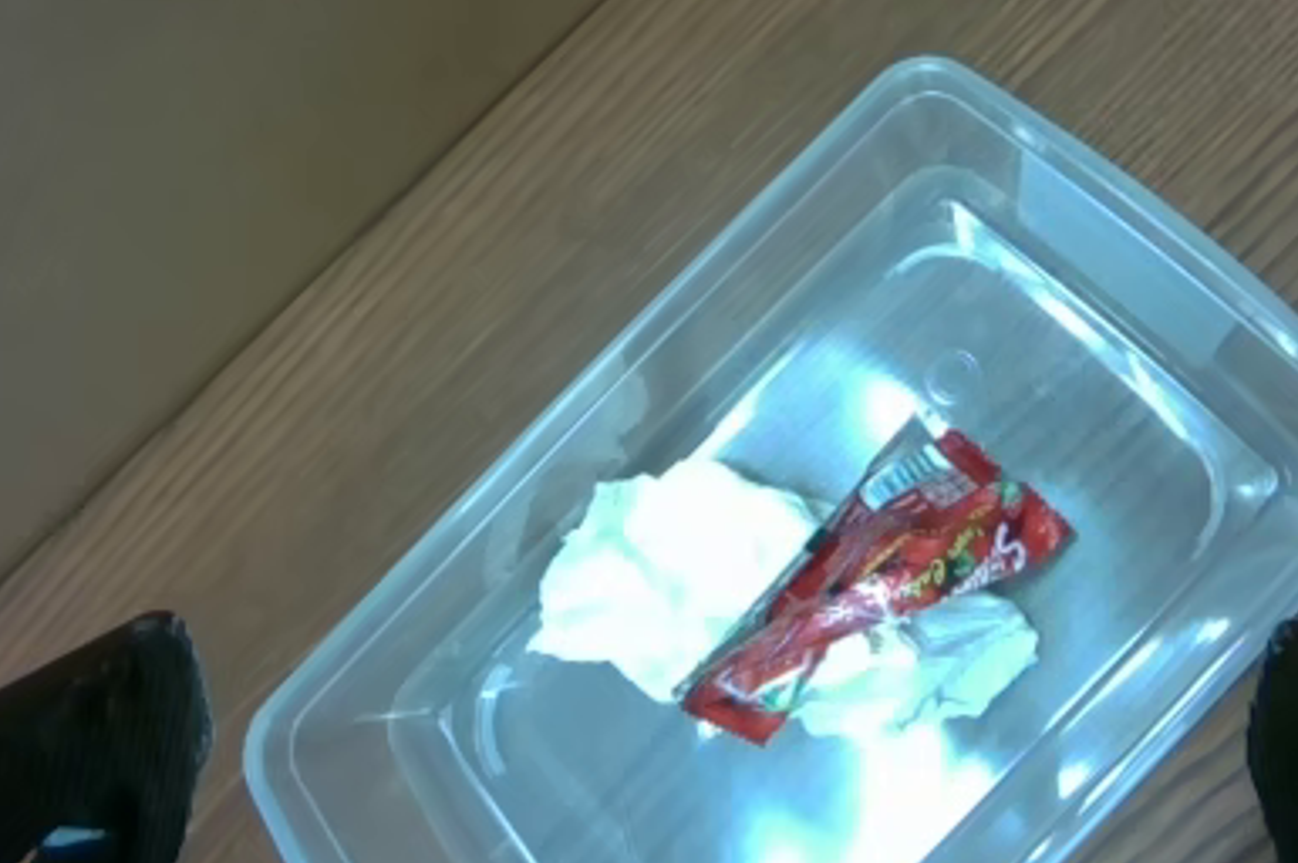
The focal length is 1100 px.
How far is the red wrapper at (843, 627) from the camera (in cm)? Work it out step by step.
Physical size ≈ 12.2 cm
Opposite edges: (738, 733), (998, 473)
Size in pixels = sqrt((998 - 738)^2 + (733 - 473)^2) = 368 px
Distance = focal length * physical size / size in pixels = 1100 * 12.2 / 368 = 36.5 cm
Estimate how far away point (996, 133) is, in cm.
35.0
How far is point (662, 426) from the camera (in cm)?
41.9
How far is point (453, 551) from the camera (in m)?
0.348
